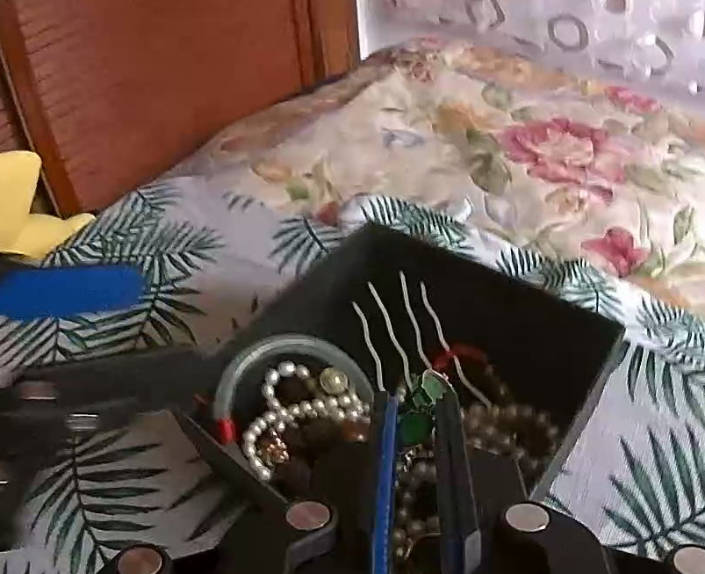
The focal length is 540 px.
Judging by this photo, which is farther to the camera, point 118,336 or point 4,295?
point 118,336

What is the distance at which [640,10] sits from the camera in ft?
4.82

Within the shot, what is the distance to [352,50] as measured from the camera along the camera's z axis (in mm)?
2179

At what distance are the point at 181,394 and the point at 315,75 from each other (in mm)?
1296

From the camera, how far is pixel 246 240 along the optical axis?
35.2 centimetres

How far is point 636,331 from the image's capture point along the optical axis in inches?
22.64

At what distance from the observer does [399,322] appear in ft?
0.80

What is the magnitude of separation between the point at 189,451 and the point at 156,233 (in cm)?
18.9

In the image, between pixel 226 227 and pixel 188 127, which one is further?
pixel 188 127

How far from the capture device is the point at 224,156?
90.7cm

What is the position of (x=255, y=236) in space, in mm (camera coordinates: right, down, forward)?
(-65, -33, 355)

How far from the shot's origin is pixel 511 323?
21.8 cm

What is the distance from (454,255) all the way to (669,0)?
5.863 ft

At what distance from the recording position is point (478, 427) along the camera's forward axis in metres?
0.21

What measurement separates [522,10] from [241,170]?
1.44 metres

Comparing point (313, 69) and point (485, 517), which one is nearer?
point (485, 517)

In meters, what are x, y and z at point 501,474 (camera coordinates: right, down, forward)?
(0.026, 0.034, 0.091)

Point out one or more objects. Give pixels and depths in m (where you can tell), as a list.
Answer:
- green pendant (418, 395)
- black jewelry box (506, 290): 0.216 m
